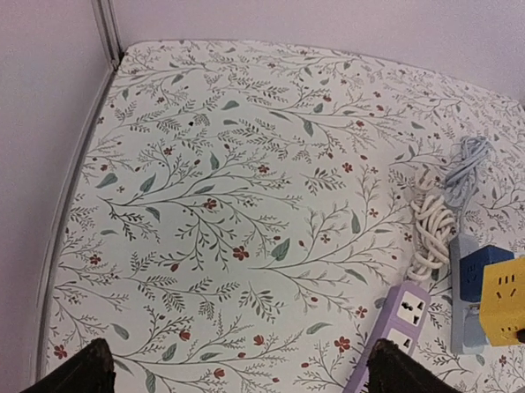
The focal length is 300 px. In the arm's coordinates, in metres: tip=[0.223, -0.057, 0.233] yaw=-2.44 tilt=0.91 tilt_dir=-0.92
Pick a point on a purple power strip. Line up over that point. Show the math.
Purple power strip: at (400, 321)
Going straight down, the gripper lands at: (227, 353)
Gap right in the image ≈ 0.195 m
Gap up in the image ≈ 0.023 m
Image right, in the arm's axes = (cos(yaw), sin(yaw)) = (cos(-2.44), sin(-2.44)) = (-0.764, -0.645)
Image up, in the arm's axes = (-sin(yaw), cos(yaw)) = (0.645, -0.764)
Move = gap right · image right + gap up · image up = 0.195 · (-0.764, -0.645) + 0.023 · (0.645, -0.764) = (-0.134, -0.143) m
Goal = tip + move = (0.223, -0.057) + (-0.134, -0.143) = (0.089, -0.200) m
Distance to move = √((-0.134)² + (-0.143)²) = 0.196 m
Lined up before the move (within 0.02 m)? 0.196 ≥ 0.02, so no
